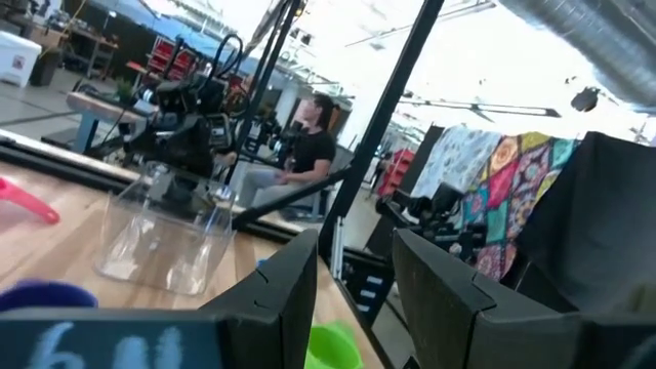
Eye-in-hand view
end effector to the purple cup at pixel 33,292 axial - 159 millimetres
forward distance from the gripper tips along the approach axis to the green cup at pixel 333,354 - 244 millimetres
lateral correction for the green cup at pixel 333,354 - left 6 millimetres
